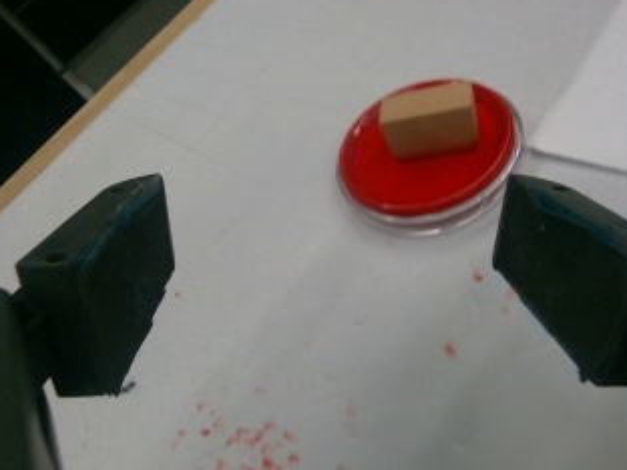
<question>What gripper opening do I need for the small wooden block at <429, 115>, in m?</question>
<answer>0.035</answer>
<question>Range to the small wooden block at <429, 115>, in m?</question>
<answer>0.166</answer>
